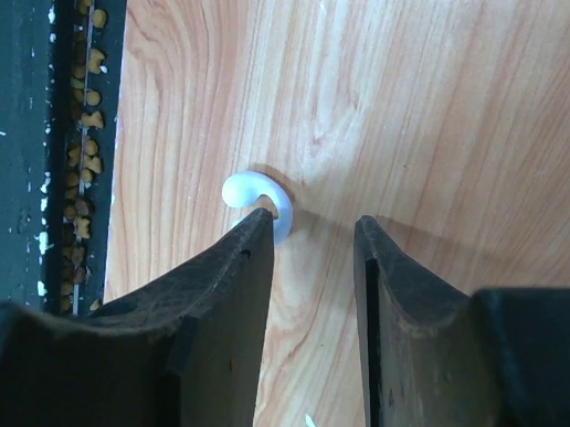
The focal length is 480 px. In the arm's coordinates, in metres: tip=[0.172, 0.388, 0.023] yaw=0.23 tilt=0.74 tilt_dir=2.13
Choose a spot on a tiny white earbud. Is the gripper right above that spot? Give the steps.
Tiny white earbud: pixel (249, 184)
Where the gripper would land: (322, 214)
Gap right in the picture ≈ -0.026 m
Gap up in the picture ≈ 0.009 m
Picture right, in the arm's axes = (cos(yaw), sin(yaw)) = (cos(0.23), sin(0.23)) = (0.974, 0.228)
Picture up, in the arm's axes = (-sin(yaw), cos(yaw)) = (-0.228, 0.974)
Move = gap right × picture right + gap up × picture up = -0.026 × (0.974, 0.228) + 0.009 × (-0.228, 0.974) = (-0.027, 0.003) m
New position = tip + move = (0.172, 0.388) + (-0.027, 0.003) = (0.145, 0.391) m
Length of the move = √((-0.027)² + 0.003²) = 0.027 m
Lined up (within 0.02 m)? 0.027 ≥ 0.02, so no
